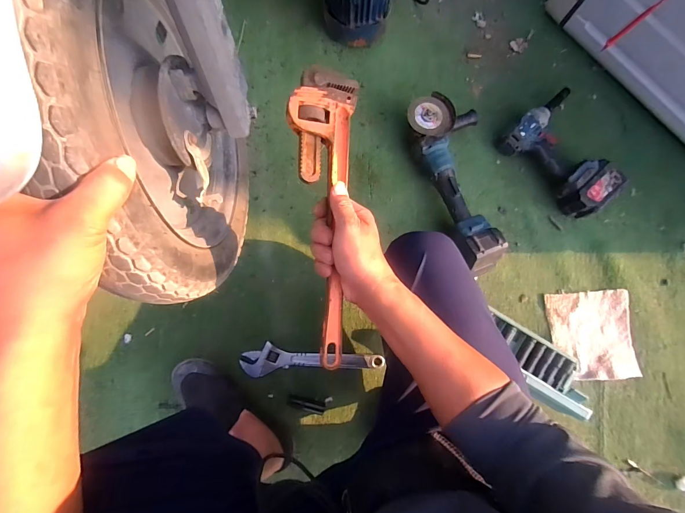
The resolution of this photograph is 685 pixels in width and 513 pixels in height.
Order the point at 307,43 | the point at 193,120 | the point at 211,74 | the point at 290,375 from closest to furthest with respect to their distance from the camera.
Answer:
the point at 211,74, the point at 193,120, the point at 290,375, the point at 307,43

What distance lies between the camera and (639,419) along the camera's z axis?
2.584 feet

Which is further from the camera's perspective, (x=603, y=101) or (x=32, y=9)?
(x=603, y=101)

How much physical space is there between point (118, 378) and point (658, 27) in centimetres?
118.8

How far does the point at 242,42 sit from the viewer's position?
30.23 inches

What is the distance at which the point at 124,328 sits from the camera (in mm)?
706

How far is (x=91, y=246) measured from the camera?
238 mm

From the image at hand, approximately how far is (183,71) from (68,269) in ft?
0.835

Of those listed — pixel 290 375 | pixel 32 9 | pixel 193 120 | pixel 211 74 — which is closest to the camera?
pixel 32 9

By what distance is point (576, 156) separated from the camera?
883 mm

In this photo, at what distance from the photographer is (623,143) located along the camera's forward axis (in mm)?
826

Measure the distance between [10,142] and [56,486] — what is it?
0.704ft

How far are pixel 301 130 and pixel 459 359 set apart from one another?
31.3 cm

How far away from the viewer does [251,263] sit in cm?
73.8

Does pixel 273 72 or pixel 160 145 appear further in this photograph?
pixel 273 72

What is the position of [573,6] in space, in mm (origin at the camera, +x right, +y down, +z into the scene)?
(504, -547, 769)

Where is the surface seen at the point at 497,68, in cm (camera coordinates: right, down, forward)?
(38.0, -46.1, 86.5)

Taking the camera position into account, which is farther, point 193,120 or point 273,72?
point 273,72

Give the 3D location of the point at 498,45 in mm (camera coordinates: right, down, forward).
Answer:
(388, -524, 875)

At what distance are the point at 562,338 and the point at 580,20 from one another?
0.704 m

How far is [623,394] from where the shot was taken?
2.591 ft

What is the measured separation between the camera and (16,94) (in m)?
0.194

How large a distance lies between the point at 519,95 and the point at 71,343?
0.972 m
